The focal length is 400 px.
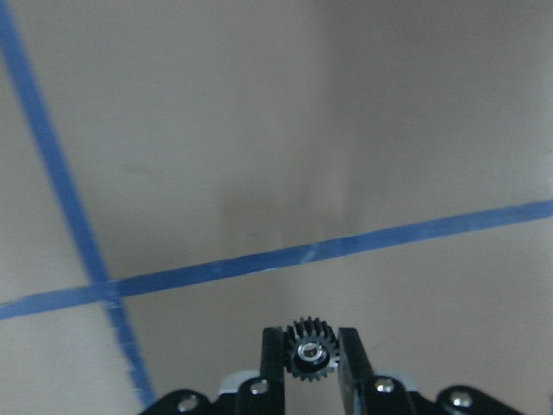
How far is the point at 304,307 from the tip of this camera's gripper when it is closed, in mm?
53

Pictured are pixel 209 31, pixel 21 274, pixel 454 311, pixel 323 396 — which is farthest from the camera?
pixel 454 311

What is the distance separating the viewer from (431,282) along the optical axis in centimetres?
21.7

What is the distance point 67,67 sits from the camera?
171mm

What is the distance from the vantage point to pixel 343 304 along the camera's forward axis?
8.47 inches

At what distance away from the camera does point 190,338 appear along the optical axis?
21.2 centimetres

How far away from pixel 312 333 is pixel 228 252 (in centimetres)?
6.7

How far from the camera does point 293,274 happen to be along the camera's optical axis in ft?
0.680

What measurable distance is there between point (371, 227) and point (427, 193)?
3.3cm

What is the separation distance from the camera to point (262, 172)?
0.191 m

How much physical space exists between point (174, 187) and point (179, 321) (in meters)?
0.071

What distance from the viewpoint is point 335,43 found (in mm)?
179

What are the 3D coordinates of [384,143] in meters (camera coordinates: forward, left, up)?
(0.193, -0.051, 0.032)

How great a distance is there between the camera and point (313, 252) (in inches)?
8.07

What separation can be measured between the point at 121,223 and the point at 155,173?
0.030 metres

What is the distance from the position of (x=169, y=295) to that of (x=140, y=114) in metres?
0.090

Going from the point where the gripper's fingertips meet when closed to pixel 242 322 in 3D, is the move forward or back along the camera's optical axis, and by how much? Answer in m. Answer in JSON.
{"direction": "forward", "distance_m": 0.052}

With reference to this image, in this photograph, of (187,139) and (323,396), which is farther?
(187,139)

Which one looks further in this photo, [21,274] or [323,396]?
[21,274]

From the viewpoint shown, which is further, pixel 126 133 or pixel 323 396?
pixel 126 133

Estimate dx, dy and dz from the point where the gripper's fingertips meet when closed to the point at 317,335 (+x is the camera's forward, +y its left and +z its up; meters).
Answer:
(-0.012, -0.002, 0.011)

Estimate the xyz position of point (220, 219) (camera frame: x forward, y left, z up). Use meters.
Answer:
(0.196, 0.028, -0.005)

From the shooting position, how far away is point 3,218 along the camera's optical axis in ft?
0.608

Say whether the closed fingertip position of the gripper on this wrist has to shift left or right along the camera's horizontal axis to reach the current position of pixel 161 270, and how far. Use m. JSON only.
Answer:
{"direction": "left", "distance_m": 0.071}

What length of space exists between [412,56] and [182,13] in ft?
0.341

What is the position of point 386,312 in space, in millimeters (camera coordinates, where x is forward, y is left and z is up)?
(219, -59, -56)

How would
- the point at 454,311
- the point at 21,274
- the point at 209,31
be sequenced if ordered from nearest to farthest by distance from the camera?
the point at 209,31 < the point at 21,274 < the point at 454,311
